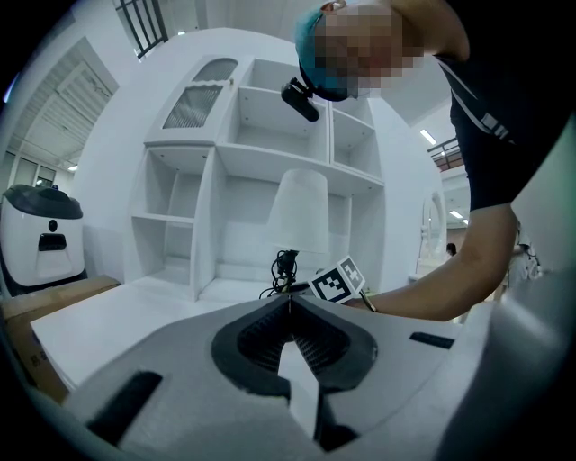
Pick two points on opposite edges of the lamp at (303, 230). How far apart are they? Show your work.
Real size ≈ 12.7 cm
Opposite edges: (266, 230), (328, 230)
Size in pixels = 328 - 266 = 62 px
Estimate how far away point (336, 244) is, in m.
0.72
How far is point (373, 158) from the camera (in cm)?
55.6
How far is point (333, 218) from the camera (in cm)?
72.3
